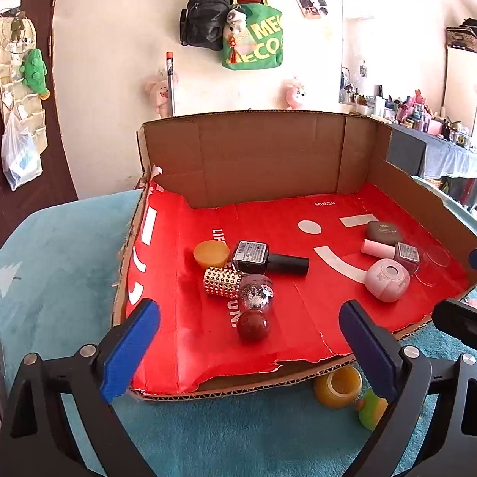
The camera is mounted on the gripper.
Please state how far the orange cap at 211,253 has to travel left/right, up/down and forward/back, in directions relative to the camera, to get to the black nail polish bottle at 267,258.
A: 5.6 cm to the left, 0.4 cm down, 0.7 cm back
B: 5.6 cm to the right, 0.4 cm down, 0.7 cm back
B

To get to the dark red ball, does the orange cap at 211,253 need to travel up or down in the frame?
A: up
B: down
B

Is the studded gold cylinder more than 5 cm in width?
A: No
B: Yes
A

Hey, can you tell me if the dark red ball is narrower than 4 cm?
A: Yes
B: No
A

